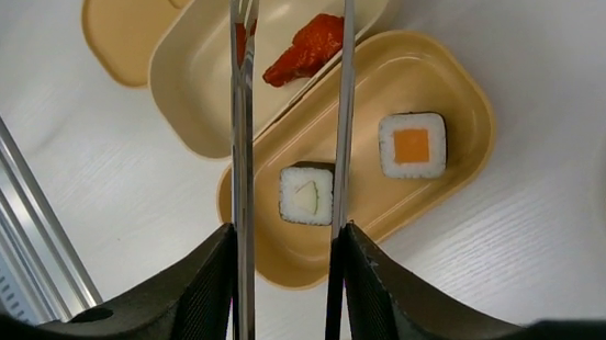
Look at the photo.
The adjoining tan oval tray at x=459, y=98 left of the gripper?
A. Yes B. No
B.
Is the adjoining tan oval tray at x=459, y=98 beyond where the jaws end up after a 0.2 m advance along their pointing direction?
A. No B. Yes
A.
